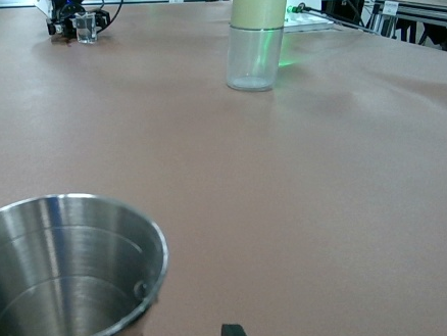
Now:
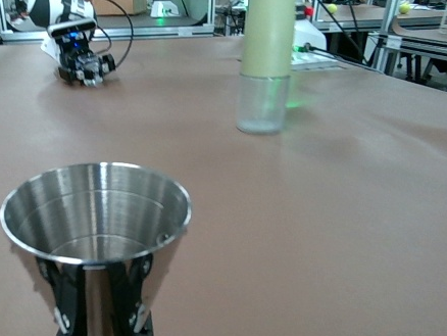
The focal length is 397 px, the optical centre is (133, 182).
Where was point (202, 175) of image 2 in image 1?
[189, 129]
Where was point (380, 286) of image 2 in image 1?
[378, 236]
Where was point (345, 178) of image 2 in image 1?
[340, 131]
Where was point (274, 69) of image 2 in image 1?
[266, 20]
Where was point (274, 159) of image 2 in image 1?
[265, 114]
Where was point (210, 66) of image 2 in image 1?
[201, 29]
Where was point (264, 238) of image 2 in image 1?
[254, 190]
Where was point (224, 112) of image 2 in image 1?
[214, 71]
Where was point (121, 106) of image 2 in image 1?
[106, 66]
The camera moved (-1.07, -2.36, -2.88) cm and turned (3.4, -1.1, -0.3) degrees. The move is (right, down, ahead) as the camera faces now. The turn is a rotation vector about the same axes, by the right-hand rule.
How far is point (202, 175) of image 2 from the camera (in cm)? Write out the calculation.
Match in image 1: (189, 129)
Lens distortion: small
With the camera's turn undone = (189, 129) rotated by (-3.4, 1.1, 0.3) degrees = (197, 153)
Shift in y = 153 - 175 = -22 px
Pixels from centre = 153 - 182 = -29 px
Depth = (focal length * move down - pixels from centre * move ahead) / shift = (397 * (-2.36) - (-29) * (-2.88)) / (-22) = (-936.92 - 83.52) / (-22) = -1020.44 / (-22) = 46.4 cm
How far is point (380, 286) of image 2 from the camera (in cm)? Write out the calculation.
Match in image 1: (378, 236)
Lens distortion: small
With the camera's turn undone = (378, 236) rotated by (-3.4, 1.1, 0.3) degrees = (391, 262)
Shift in y = 262 - 286 = -24 px
Pixels from centre = 262 - 182 = 80 px
Depth = (focal length * move down - pixels from centre * move ahead) / shift = (397 * (-2.36) - 80 * (-2.88)) / (-24) = (-936.92 - (-230.4)) / (-24) = -706.52 / (-24) = 29.4 cm
